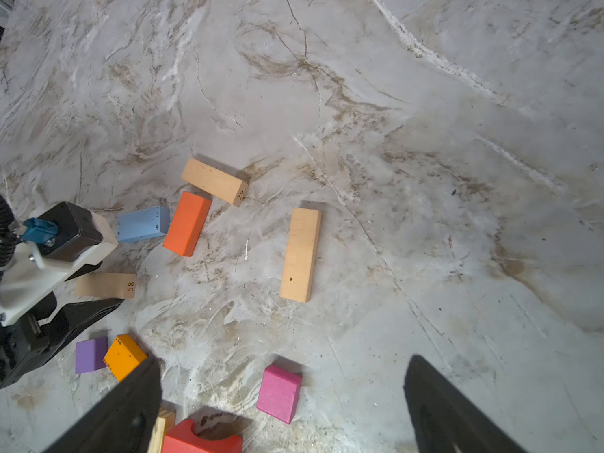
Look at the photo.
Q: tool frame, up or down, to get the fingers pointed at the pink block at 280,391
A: Move the gripper down.
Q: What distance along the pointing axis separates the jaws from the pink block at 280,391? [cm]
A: 7.5 centimetres from the fingertips.
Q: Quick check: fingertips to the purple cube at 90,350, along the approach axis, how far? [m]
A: Approximately 0.141 metres.
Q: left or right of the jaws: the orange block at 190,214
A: Going by the photo, left.
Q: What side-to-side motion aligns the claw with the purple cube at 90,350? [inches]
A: 8.0 inches left.
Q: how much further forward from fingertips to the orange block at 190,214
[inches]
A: The orange block at 190,214: 7.7 inches.
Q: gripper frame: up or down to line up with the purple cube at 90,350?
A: Move the gripper down.
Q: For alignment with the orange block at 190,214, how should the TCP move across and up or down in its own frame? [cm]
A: You'd move 9.4 centimetres left and 4.0 centimetres down.
